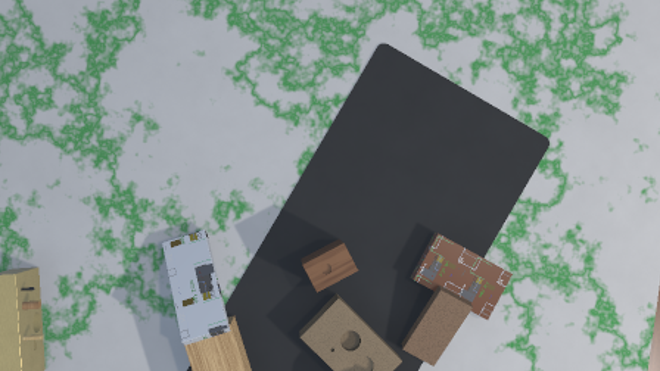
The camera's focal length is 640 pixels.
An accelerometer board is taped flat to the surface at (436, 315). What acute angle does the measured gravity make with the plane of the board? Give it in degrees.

75 degrees

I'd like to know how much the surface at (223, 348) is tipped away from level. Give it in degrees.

0 degrees

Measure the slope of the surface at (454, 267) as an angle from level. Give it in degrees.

0 degrees

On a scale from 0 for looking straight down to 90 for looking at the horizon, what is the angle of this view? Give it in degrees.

4 degrees

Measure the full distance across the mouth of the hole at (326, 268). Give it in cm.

1.4 cm

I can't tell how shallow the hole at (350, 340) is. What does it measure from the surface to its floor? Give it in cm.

1.3 cm

